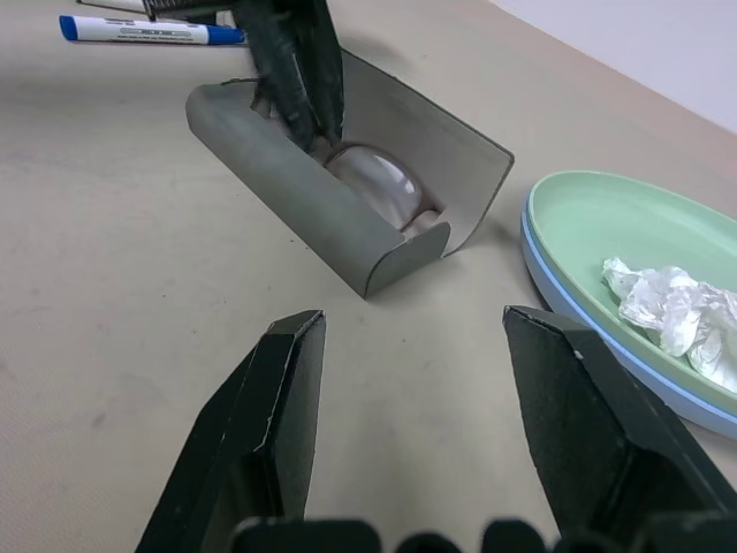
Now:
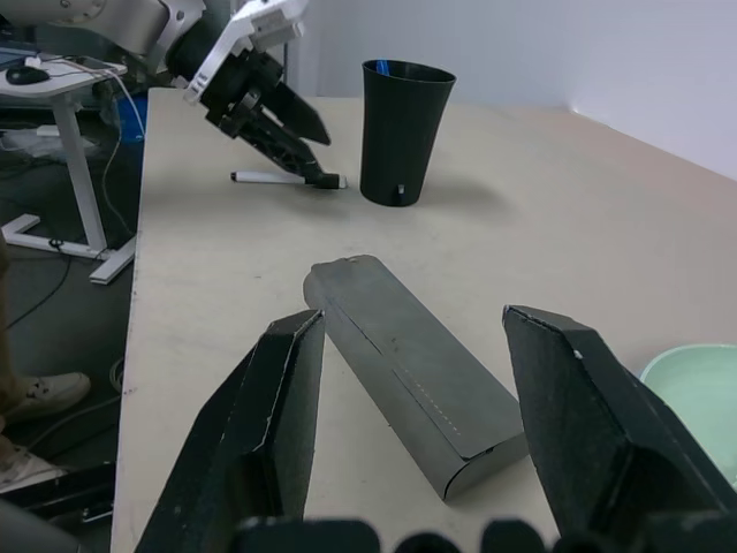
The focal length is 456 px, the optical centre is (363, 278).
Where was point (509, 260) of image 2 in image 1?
hidden
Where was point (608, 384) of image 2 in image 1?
on the gripper
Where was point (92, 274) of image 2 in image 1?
out of view
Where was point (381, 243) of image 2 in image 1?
hidden
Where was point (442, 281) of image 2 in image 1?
hidden
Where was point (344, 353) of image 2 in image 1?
[246, 172]
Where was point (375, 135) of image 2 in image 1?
out of view
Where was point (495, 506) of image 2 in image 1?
[415, 300]
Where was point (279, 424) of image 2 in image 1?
on the gripper
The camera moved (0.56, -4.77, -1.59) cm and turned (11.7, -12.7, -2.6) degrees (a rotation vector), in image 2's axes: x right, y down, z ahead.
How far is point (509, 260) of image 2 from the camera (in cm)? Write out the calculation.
In image 1: hidden, so can't triangulate
Depth by eye ≈ 36.5 cm
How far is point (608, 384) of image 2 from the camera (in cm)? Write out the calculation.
In image 1: it moves with the camera, so can't triangulate
Depth by eye ≈ 6.7 cm
